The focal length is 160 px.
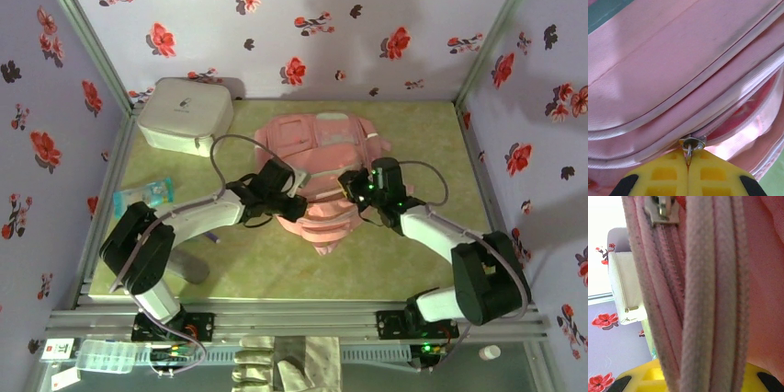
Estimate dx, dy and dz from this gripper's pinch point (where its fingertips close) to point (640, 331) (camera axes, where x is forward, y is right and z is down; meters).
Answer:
(0.722, -0.238, 0.156)

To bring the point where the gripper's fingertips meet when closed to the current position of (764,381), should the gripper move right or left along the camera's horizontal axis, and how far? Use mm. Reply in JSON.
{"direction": "right", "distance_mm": 24}

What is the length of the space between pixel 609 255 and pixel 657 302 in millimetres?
511

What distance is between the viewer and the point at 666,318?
0.220 feet

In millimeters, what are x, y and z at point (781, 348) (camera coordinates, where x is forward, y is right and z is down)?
(117, 72, 41)

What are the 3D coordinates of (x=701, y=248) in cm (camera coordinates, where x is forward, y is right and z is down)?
(5.4, 0.5, -1.5)

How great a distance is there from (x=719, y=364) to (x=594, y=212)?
1.697 feet

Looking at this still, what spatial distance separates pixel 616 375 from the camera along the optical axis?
695mm

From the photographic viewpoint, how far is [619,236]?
53.0 centimetres

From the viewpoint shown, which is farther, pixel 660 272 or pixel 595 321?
pixel 595 321

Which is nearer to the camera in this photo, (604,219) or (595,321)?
(604,219)

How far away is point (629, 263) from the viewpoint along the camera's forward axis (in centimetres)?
50.2

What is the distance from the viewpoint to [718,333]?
58 mm

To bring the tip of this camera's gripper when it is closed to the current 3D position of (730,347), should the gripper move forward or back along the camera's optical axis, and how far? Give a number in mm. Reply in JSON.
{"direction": "back", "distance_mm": 35}

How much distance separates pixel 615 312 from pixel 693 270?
0.85 metres

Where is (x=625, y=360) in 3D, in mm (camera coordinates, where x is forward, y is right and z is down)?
(736, -277, 304)

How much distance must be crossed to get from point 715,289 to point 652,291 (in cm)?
2.7

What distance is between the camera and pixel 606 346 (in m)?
0.73

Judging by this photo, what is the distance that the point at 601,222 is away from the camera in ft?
1.53

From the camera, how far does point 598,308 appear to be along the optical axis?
79.7 cm

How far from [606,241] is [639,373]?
1.859ft

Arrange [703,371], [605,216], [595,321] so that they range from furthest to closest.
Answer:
[595,321]
[605,216]
[703,371]

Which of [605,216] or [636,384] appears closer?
[636,384]

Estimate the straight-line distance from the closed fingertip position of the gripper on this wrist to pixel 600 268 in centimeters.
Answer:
66.4

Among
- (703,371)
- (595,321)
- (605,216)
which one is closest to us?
(703,371)

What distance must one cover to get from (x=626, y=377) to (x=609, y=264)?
54.4 cm

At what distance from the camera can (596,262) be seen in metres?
0.60
